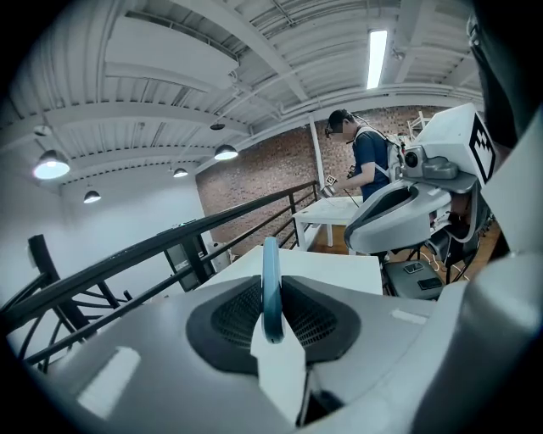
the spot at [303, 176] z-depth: 325.8 centimetres
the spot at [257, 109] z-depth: 268.3 centimetres
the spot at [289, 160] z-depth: 330.9 centimetres
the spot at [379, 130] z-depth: 200.8 centimetres
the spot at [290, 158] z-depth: 328.3 centimetres
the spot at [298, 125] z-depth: 285.4 centimetres
